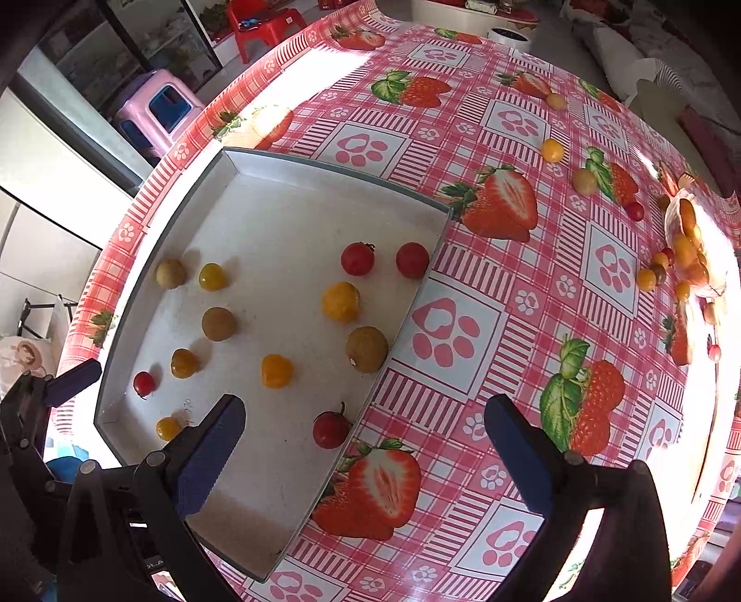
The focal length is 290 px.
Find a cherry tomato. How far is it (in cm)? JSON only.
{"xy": [359, 258], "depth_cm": 18.3}
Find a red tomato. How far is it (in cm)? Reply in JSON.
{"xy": [145, 383], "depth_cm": 18.4}
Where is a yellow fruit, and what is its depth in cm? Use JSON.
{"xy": [341, 302], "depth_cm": 17.2}
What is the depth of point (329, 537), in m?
0.160
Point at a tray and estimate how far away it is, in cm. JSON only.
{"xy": [276, 220], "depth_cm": 21.5}
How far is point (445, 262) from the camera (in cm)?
19.5
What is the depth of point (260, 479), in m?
0.172
